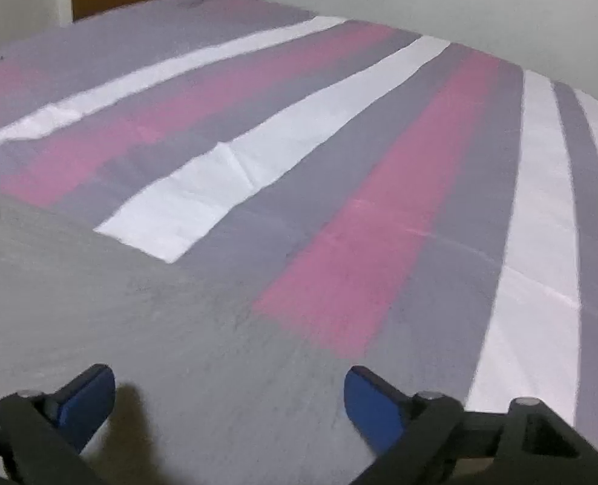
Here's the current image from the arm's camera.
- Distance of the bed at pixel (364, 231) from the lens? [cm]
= 27.5
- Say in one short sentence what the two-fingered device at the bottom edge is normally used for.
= It is used for gripping and picking up objects.
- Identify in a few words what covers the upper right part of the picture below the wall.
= Striped fabric in pink, white and grey
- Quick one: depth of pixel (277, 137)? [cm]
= 35.6
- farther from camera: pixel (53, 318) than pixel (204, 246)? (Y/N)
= N
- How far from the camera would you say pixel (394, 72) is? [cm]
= 56.7
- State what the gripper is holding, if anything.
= Nothing
